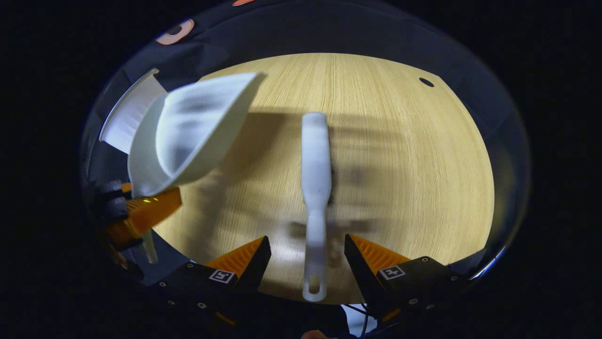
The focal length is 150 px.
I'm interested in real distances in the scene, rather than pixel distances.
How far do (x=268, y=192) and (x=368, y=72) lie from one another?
0.37m

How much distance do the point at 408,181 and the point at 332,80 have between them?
0.26 metres

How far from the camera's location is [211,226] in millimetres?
193

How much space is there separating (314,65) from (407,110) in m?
0.25

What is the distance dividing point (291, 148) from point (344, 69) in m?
0.27

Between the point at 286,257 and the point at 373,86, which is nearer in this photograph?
the point at 286,257

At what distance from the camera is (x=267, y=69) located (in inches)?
12.14

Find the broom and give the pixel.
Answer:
[315, 174]

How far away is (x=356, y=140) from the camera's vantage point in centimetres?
20.4

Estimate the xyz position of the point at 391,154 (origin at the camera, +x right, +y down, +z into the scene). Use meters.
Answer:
(0.128, -0.031, 0.187)

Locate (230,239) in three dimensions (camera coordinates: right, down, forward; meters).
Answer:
(-0.102, 0.108, 0.179)

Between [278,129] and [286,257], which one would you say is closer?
[286,257]

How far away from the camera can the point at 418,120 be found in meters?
0.20

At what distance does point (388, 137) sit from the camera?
0.20 metres

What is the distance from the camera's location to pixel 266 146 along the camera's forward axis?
22.3cm

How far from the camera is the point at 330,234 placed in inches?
6.68

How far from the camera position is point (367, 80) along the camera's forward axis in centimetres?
24.6
